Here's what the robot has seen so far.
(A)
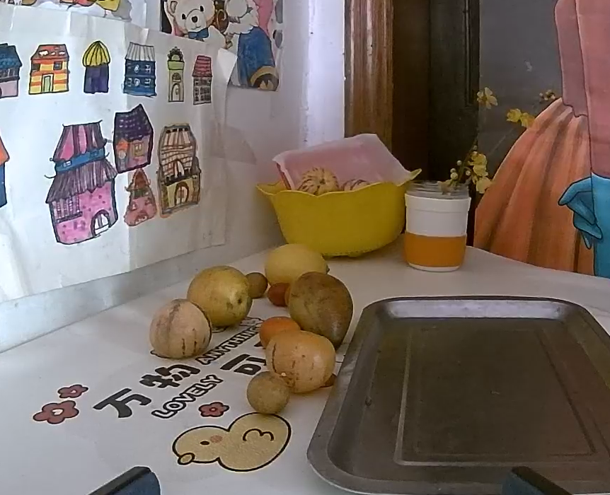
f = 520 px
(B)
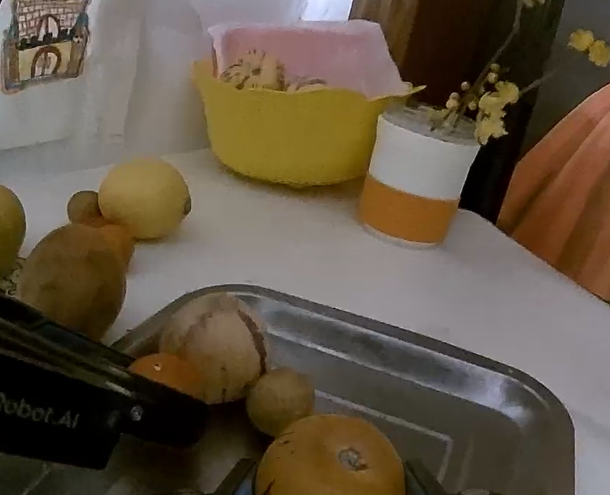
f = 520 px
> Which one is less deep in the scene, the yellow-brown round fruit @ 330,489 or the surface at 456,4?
The yellow-brown round fruit @ 330,489.
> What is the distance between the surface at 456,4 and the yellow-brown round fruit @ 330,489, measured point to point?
60.2 centimetres.
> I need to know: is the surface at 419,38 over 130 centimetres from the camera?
No.
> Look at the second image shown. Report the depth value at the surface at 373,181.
41.3 centimetres.
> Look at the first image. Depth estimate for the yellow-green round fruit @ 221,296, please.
42.9 centimetres.
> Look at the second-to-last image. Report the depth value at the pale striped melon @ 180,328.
37.6 centimetres.
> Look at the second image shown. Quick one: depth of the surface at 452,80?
63.8 centimetres.
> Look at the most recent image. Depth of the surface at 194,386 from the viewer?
18.8 centimetres.
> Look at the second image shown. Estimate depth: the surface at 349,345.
25.8 centimetres.
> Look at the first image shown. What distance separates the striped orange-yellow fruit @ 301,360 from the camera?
31.7 centimetres.
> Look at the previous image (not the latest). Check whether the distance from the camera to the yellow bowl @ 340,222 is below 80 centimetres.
Yes.
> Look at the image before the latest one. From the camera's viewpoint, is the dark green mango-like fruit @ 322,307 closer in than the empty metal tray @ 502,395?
No.
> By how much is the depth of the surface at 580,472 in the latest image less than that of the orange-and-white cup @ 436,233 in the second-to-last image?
41.9 centimetres.
